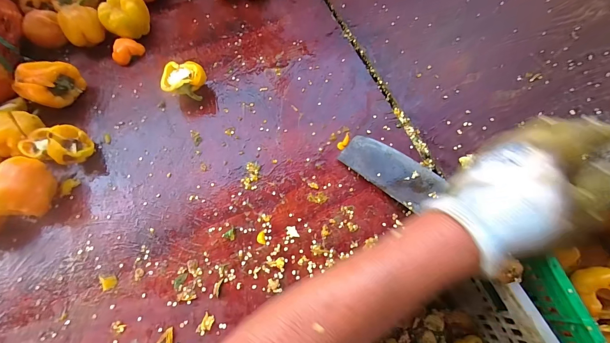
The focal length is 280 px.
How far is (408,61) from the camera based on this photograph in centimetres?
47.2

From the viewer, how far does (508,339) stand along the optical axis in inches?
17.55

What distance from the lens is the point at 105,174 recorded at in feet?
1.354

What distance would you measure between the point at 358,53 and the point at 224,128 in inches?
10.61

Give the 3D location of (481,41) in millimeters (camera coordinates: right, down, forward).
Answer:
(311, -230, 486)

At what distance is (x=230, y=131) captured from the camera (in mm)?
428

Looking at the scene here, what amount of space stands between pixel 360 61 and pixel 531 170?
1.159ft

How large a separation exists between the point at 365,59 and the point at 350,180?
233 millimetres

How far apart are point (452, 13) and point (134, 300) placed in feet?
2.255

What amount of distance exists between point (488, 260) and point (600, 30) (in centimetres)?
58.2

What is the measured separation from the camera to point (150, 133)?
43.6 cm

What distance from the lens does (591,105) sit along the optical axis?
0.423 meters

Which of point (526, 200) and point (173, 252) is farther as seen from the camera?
point (173, 252)

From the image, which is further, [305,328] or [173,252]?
[173,252]

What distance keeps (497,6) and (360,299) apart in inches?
24.11

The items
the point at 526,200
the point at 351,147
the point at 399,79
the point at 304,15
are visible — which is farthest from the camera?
the point at 304,15

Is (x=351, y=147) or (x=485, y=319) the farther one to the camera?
(x=485, y=319)

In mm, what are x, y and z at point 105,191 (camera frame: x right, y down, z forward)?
(-287, 29, 397)

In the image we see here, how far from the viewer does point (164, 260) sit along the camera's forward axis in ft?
1.165

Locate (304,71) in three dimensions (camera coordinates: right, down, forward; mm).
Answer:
(-2, -169, 469)

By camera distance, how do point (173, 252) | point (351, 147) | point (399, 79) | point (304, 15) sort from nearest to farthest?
point (173, 252) < point (351, 147) < point (399, 79) < point (304, 15)

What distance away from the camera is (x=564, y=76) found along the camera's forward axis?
1.460 feet

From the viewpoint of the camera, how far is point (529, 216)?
17.7 cm
